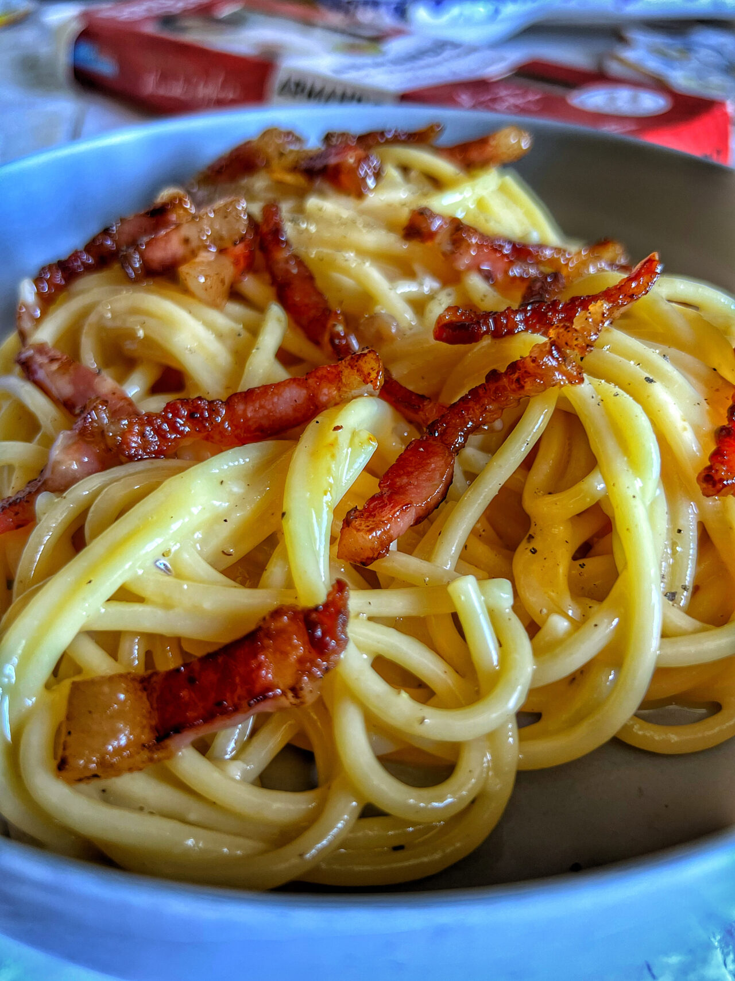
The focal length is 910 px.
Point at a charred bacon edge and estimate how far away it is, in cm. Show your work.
Position in the image: (200, 691)
Edge pixels: (61, 753), (345, 628)
Size in the image = √((345 - 61)² + (753 - 628)²) = 310 px
Real size ≈ 3.0 cm
Depth = focal length × real size / size in the image = 910 × 3.0 / 310 = 8.8 cm
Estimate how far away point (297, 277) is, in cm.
12.4
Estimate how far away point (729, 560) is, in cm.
10.4
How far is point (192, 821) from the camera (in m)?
0.09
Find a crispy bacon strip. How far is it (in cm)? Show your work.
Position in the image: (482, 410)
Edge pixels: (337, 554), (656, 257)
Size in the image = √((656 - 337)² + (554 - 257)²) = 436 px
Real size ≈ 4.9 cm
Depth = focal length × real size / size in the image = 910 × 4.9 / 436 = 10.2 cm
